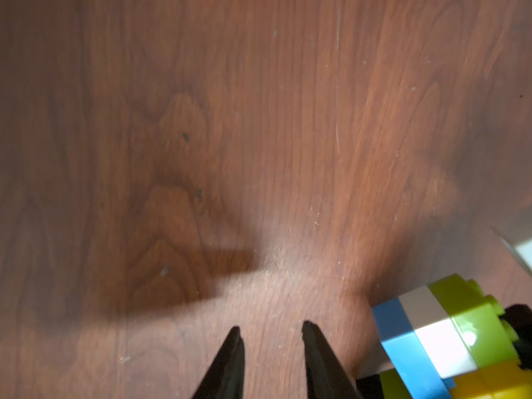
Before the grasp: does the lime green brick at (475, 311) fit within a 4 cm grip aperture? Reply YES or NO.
YES
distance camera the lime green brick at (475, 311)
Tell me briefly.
Around 12 cm.
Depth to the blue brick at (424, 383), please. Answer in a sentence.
The blue brick at (424, 383) sits about 13 cm away.
